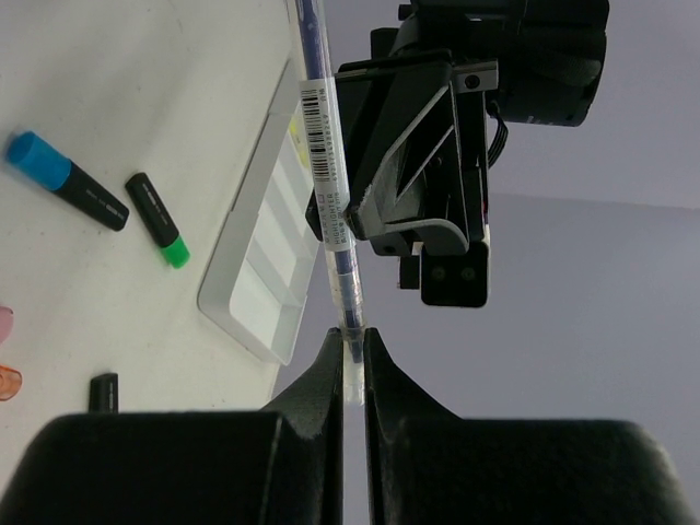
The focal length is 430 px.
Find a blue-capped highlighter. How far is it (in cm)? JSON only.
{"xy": [30, 153], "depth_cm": 27.5}
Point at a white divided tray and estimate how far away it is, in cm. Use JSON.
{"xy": [258, 272], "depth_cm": 65.6}
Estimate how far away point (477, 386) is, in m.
0.779
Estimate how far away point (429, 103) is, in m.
0.156
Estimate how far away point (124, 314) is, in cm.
39.4
